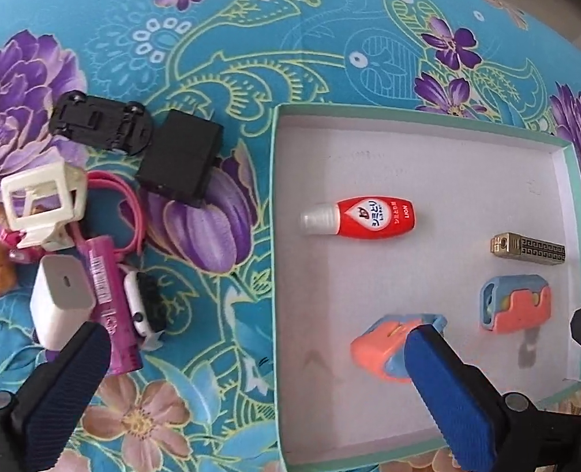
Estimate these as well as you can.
Input: Of the black toy car near (101,122) and the spot at pixel (47,464), which has the smaller depth? Reply in plain English.
Output: The spot at pixel (47,464) is nearer.
Input: Would you say the spot at pixel (352,164) sits under 10 centimetres away from the camera?
Output: No
Input: What's the camera depth reading for the spot at pixel (527,324) in centimetres? Reply in plain English.
Output: 22.8 centimetres from the camera.
